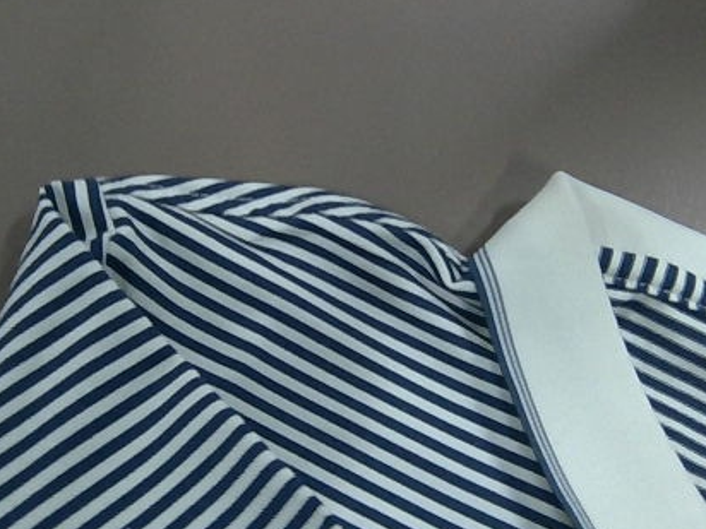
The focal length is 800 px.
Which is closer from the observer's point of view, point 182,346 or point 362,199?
point 182,346

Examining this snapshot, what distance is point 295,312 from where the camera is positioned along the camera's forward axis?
0.742 feet

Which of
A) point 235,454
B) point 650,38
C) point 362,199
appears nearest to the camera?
point 235,454

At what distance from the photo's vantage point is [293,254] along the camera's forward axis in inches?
9.13

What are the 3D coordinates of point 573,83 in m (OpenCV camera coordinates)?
(0.076, -0.063, 0.279)

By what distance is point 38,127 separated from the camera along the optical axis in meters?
0.231

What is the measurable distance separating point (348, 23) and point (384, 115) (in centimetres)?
3.5

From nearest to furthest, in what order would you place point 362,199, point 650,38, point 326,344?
1. point 326,344
2. point 362,199
3. point 650,38

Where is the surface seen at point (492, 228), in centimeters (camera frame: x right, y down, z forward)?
(4.4, -1.1, 25.7)

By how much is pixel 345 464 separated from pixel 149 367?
6.0 cm

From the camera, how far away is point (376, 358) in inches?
9.10

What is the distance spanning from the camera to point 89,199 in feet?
0.704

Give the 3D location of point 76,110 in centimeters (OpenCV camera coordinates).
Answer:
(-8.3, -4.6, 23.5)

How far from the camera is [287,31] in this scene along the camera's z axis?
260 mm

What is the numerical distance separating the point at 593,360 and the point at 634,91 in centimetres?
10.3

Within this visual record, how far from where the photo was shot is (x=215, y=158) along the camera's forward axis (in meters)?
0.241

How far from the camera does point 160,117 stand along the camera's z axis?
241 millimetres

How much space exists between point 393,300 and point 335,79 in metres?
0.077

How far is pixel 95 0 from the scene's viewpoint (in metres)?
0.248

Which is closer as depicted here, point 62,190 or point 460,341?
point 62,190

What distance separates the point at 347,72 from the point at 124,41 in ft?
0.233

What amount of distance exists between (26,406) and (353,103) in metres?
0.135
